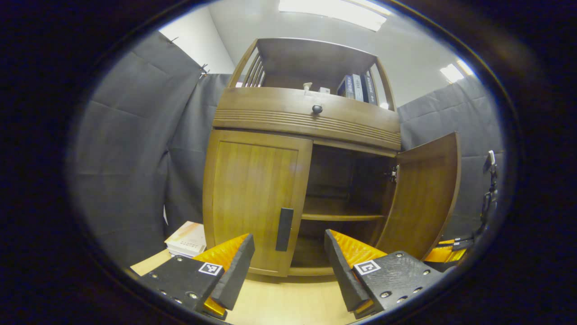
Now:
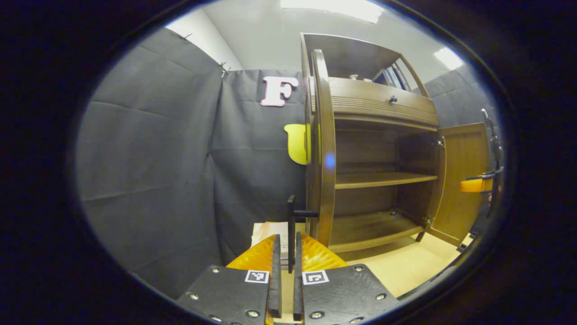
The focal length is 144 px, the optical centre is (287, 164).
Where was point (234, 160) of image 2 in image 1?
[187, 160]
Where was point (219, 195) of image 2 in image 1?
[171, 190]
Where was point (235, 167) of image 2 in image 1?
[187, 167]
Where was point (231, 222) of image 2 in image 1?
[178, 217]
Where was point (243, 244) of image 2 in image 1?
hidden
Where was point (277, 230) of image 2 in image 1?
[197, 232]
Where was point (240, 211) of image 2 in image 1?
[186, 207]
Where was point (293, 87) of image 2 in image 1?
hidden
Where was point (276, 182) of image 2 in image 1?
hidden
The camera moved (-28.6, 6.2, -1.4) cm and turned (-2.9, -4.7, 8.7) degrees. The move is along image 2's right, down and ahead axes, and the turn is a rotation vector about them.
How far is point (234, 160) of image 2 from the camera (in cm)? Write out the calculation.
Match in image 1: (187, 160)
Lens distortion: too large to triangulate
Depth by eye ≈ 91.1 cm
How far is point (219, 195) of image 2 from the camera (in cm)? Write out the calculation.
Match in image 1: (171, 190)
Lens distortion: too large to triangulate
Depth by eye ≈ 90.3 cm
